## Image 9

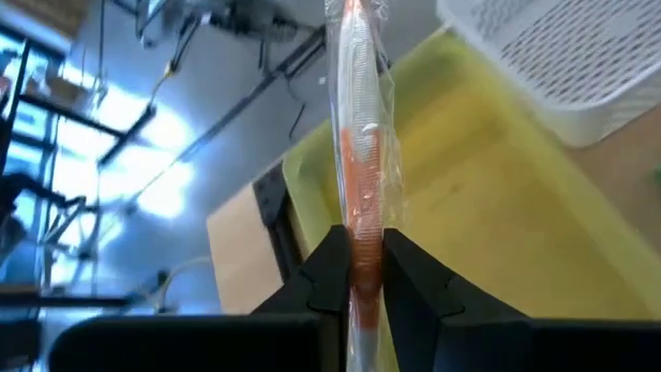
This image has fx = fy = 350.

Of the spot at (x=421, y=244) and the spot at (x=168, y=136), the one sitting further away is the spot at (x=168, y=136).
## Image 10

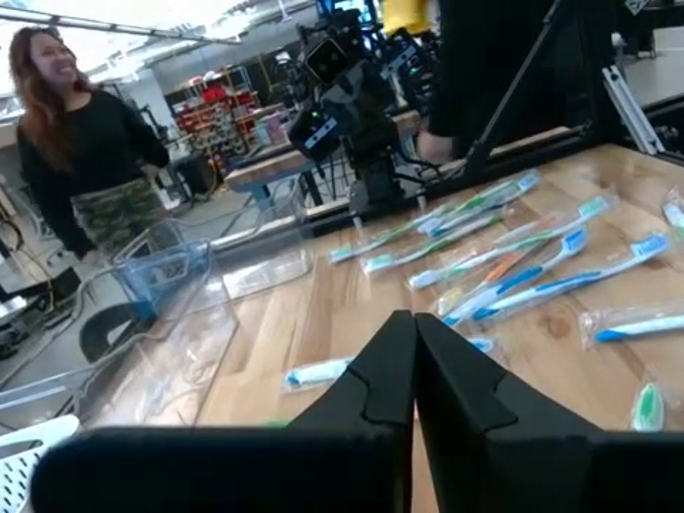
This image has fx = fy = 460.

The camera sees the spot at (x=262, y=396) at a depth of 0.47 m.
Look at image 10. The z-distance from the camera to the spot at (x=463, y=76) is 0.93 m.
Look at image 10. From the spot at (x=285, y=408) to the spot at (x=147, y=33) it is 5.28 m.
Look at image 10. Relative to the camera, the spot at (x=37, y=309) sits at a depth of 3.91 m.
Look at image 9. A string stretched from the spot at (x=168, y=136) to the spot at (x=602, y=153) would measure 2.39 m.
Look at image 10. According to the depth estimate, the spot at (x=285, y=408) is 0.44 m from the camera.
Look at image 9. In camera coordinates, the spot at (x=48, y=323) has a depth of 2.20 m.
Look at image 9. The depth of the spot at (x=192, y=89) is 2.30 m.
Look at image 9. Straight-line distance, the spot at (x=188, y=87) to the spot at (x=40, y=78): 1.61 m.
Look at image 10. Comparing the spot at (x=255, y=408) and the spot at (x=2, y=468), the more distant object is the spot at (x=255, y=408).
